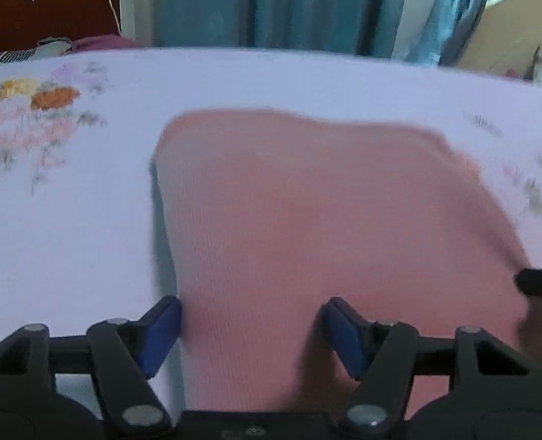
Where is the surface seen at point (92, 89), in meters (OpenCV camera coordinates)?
(-0.216, -0.159, 0.406)

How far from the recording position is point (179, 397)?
159mm

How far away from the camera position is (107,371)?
74 mm

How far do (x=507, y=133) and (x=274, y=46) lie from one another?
3.355 ft

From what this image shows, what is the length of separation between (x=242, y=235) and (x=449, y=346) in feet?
0.404

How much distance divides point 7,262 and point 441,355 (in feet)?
0.839

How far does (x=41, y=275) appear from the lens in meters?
0.211

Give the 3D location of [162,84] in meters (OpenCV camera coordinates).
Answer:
(-0.130, -0.162, 0.422)

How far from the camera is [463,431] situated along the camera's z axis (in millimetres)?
53

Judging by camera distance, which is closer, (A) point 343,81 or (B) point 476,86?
(A) point 343,81

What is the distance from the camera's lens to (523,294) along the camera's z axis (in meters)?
0.210

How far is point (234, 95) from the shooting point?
0.415 meters

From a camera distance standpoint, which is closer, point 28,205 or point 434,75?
point 28,205

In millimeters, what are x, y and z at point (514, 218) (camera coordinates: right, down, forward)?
(234, -1, 311)

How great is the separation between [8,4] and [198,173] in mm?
1426

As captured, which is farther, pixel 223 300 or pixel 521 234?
pixel 521 234

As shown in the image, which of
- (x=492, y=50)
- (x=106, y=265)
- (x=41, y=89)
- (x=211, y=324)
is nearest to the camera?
(x=211, y=324)

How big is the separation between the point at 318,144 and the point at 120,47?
1174 millimetres

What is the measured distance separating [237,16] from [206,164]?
1.141 meters

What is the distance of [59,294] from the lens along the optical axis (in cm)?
20.4

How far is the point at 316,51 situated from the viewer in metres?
1.298

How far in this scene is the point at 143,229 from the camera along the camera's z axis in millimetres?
254

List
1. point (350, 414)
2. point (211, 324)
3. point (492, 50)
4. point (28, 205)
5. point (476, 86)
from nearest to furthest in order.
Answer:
point (350, 414) → point (211, 324) → point (28, 205) → point (476, 86) → point (492, 50)
